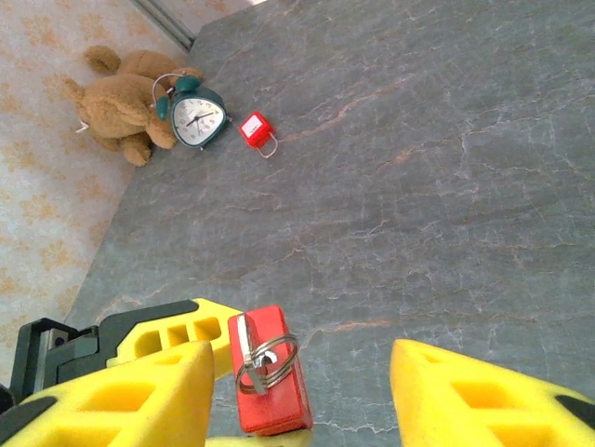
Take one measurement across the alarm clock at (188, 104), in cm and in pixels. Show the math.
True size ~ 7.2 cm
Edges: (171, 122), (205, 88)
Size in pixels = sqrt((205 - 171)**2 + (122 - 88)**2) = 48 px
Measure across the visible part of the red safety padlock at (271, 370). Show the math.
True size ~ 2.2 cm
Edges: (235, 377), (300, 365)
Size in pixels = sqrt((300 - 235)**2 + (377 - 365)**2) = 66 px
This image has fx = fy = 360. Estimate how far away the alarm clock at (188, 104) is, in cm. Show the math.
Distance = focal length * true size / size in pixels = 360 * 7.2 / 48 = 54.0 cm
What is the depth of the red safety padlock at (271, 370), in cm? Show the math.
Distance = focal length * true size / size in pixels = 360 * 2.2 / 66 = 12.0 cm
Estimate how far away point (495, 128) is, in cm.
33.2
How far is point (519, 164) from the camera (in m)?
0.309
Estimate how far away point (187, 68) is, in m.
0.683
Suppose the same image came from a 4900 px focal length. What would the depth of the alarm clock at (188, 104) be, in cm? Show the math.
Distance = focal length * true size / size in pixels = 4900 * 7.2 / 48 = 735.0 cm
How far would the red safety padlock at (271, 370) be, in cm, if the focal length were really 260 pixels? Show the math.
Distance = focal length * true size / size in pixels = 260 * 2.2 / 66 = 8.7 cm
